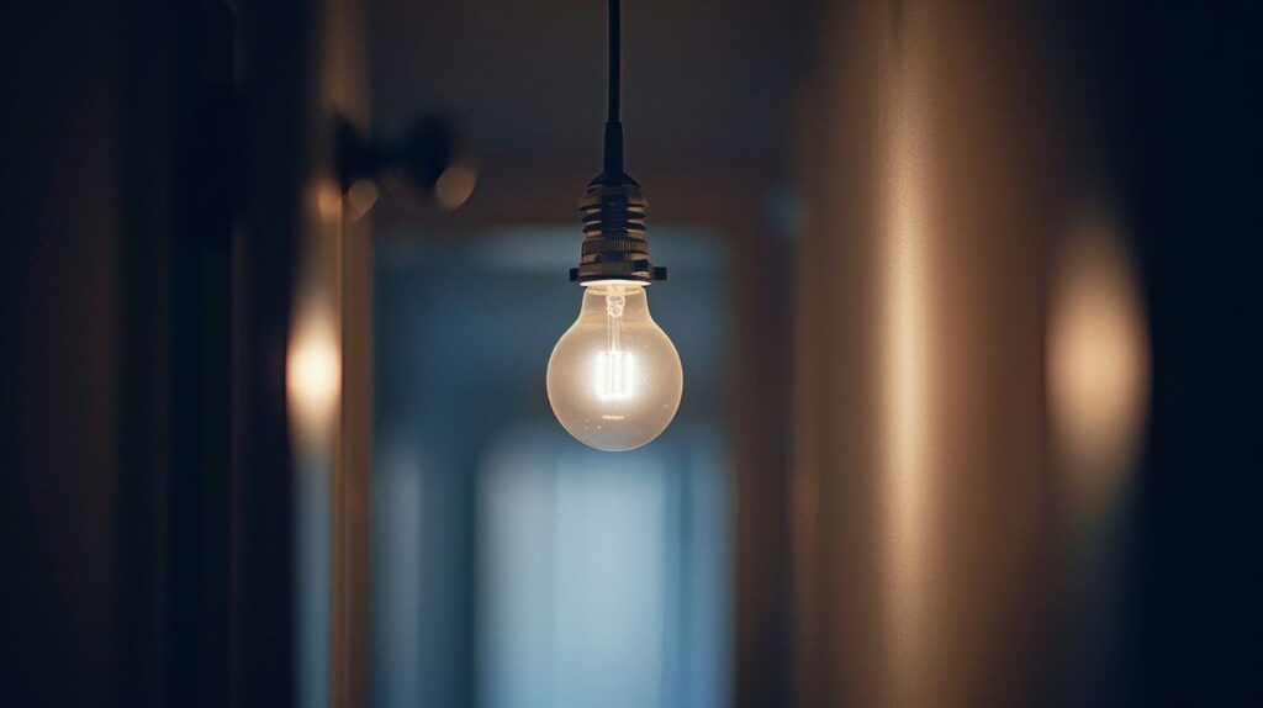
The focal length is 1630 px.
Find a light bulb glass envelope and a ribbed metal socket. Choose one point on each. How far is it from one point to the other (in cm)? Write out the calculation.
Light bulb glass envelope: at (614, 371), depth: about 75.6 cm
Ribbed metal socket: at (614, 233), depth: about 72.8 cm
Gap across the image: about 6.2 cm
Depth gap = 75.6 - 72.8 = 2.8 cm
Straight-line distance = sqrt(gap across the image^2 + depth gap^2) = sqrt(6.2^2 + 2.8^2) = 6.8 cm
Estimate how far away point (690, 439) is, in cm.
90.8
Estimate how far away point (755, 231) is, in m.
0.901
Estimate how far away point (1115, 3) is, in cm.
56.9
